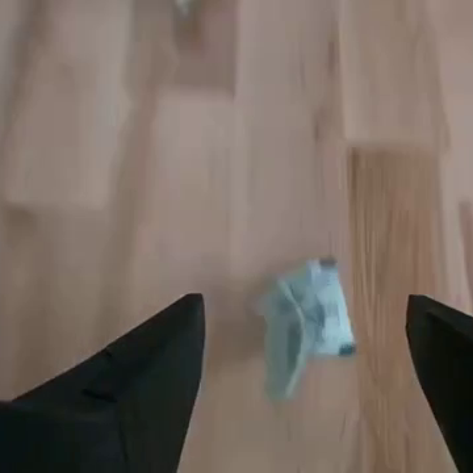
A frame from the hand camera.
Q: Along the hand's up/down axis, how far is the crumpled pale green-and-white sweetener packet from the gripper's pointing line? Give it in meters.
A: 0.024 m down
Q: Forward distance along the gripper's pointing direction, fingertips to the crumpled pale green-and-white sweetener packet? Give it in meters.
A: 0.034 m
